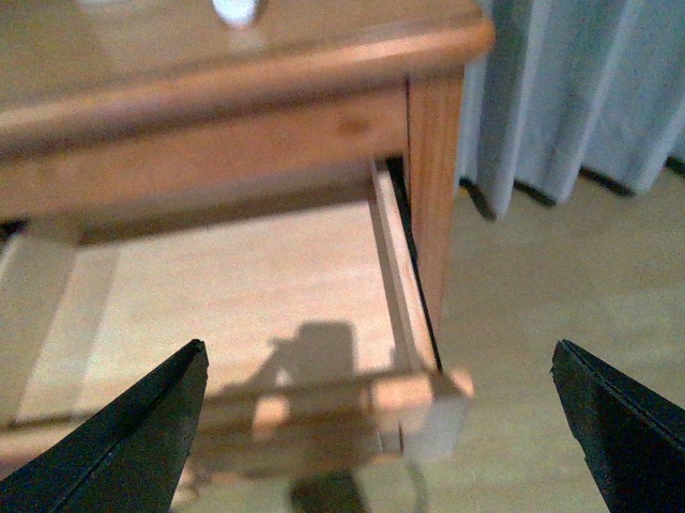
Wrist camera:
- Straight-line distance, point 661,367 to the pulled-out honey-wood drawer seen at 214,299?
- Straight line: 65.6 cm.
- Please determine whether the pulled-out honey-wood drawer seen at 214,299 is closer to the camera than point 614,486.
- No.
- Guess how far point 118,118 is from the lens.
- Point 118,118 sits about 28.1 cm away.
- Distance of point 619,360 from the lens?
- Point 619,360 sits about 65.0 cm away.
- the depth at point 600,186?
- That's 86.9 cm.
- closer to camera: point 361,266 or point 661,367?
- Looks like point 361,266.
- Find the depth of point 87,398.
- 36.6 cm, roughly.
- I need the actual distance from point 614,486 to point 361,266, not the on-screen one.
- I get 32.5 cm.
